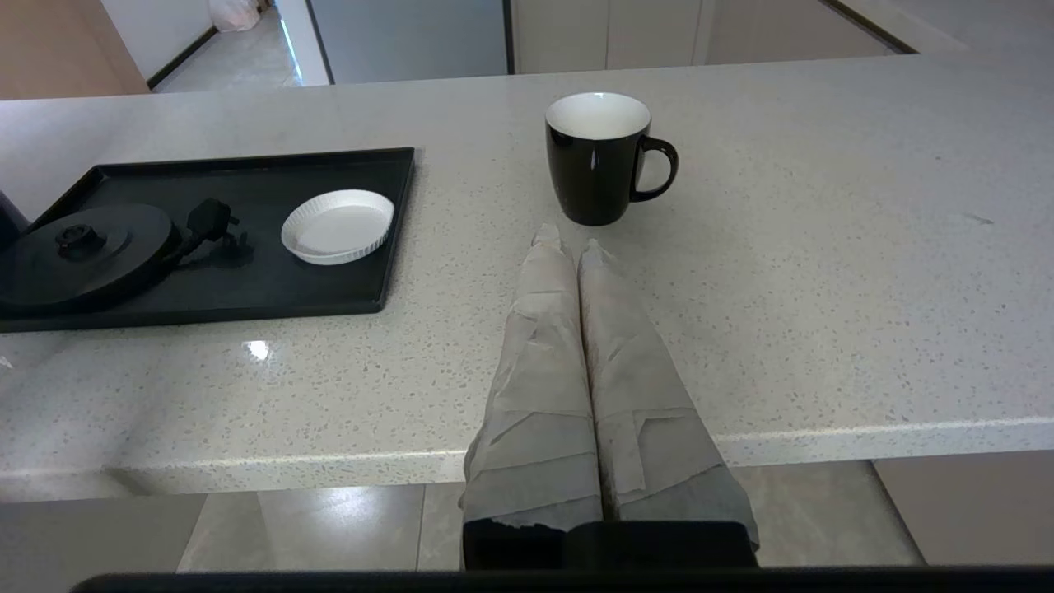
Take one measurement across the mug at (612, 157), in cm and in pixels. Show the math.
True size ≈ 10.8 cm
Edge pixels: (596, 92), (625, 210)
Size in pixels = √((625 − 596)² + (210 − 92)²) = 122 px
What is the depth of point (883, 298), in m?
0.418
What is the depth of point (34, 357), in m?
0.395
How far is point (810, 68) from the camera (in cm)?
72.2
